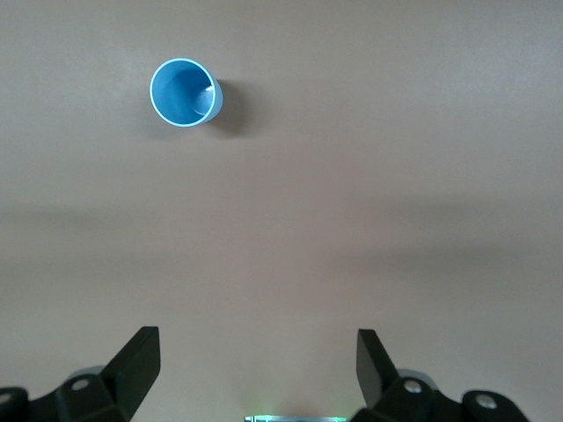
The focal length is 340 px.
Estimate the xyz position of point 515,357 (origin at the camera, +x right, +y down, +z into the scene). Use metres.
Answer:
(0.406, 0.255, 0.591)

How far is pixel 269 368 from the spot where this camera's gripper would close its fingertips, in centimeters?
50.4

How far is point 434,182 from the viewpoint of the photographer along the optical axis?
1.706 ft

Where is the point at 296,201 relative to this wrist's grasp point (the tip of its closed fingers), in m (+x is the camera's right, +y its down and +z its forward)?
(0.031, -0.076, 0.372)

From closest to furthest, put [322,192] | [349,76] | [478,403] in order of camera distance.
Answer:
[478,403] → [349,76] → [322,192]

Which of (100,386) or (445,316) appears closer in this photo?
(100,386)

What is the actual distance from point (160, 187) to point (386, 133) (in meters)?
0.358

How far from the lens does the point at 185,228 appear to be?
0.553 m

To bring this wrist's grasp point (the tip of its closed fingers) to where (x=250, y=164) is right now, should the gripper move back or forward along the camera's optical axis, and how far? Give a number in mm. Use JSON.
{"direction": "forward", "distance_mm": 360}

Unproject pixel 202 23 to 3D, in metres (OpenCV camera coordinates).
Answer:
(-0.114, -0.267, 0.477)

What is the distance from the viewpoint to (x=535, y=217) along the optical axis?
528 millimetres

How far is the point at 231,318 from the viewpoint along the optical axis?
1.942 feet

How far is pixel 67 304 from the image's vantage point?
597mm

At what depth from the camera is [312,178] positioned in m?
0.525

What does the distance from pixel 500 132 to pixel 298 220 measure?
12.86 inches

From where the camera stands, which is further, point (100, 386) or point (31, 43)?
point (31, 43)

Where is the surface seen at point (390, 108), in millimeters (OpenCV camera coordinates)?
(155, -152, 496)

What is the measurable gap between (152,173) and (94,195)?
0.105 meters

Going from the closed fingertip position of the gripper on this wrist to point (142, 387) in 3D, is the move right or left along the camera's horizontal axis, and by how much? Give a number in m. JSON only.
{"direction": "left", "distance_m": 0.045}

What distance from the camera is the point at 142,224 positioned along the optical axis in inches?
21.83

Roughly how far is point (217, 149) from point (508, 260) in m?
0.498

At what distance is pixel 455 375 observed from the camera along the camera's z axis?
60.5 cm

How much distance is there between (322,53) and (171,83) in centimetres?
21.3

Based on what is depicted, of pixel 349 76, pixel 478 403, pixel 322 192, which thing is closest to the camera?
pixel 478 403

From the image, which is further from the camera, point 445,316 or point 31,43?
point 445,316

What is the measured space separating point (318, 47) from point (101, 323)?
1.919 ft

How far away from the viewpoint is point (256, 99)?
0.500m
